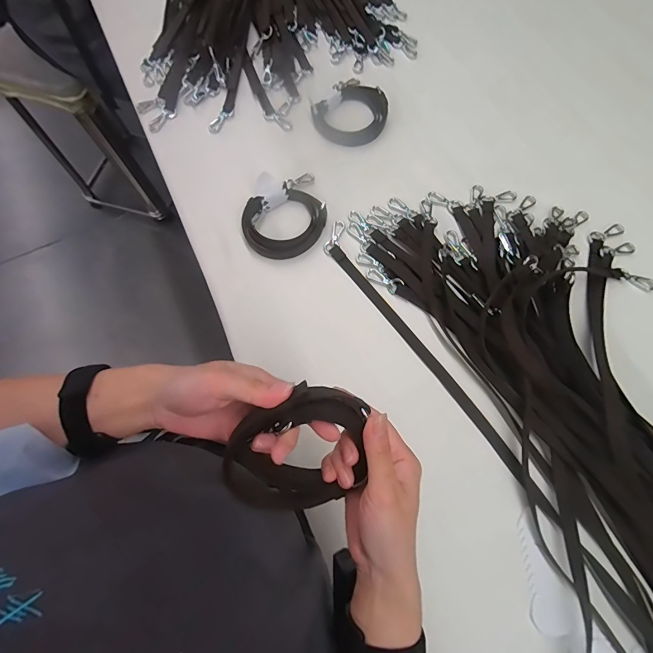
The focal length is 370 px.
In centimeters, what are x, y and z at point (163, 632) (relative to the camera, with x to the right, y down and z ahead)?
(-9.0, 17.0, 21.5)

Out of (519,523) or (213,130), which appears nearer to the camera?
(519,523)

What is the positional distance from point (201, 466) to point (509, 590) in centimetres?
37.5

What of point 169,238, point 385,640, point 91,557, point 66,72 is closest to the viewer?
point 91,557

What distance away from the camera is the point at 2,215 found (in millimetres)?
1724

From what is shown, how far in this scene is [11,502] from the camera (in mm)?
231

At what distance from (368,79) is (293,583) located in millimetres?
747

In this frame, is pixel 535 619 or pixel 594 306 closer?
pixel 535 619

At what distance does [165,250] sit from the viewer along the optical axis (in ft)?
5.176

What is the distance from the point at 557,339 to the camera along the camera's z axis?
46.9 cm

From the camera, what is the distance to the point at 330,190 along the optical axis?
0.575 meters

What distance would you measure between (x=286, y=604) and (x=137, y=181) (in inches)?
68.65

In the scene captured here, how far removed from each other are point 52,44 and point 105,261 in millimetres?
848

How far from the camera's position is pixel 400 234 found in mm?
539

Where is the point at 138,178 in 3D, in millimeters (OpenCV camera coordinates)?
(-807, -645, 1620)

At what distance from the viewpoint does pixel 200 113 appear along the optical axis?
63.3 cm

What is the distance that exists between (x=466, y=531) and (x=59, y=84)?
1.443 m

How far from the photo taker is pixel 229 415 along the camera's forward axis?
32.0 centimetres

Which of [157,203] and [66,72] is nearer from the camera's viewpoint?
[66,72]

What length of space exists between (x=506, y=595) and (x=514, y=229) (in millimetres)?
471

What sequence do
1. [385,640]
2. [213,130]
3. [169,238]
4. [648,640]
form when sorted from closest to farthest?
[385,640], [648,640], [213,130], [169,238]

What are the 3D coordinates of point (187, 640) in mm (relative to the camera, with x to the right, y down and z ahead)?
(-78, 178, 218)

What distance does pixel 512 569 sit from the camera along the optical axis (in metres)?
0.424
